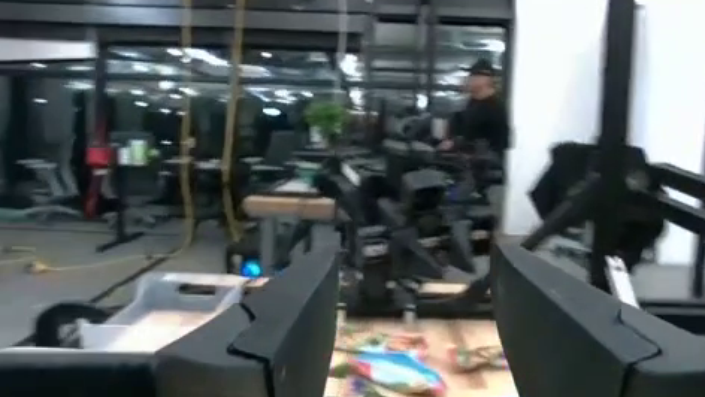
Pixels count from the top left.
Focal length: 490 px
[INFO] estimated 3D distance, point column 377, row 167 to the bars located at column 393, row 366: 30.4 centimeters
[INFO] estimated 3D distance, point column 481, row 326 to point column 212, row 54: 423.0 centimeters
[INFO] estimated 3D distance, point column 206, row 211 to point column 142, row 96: 122.3 centimeters
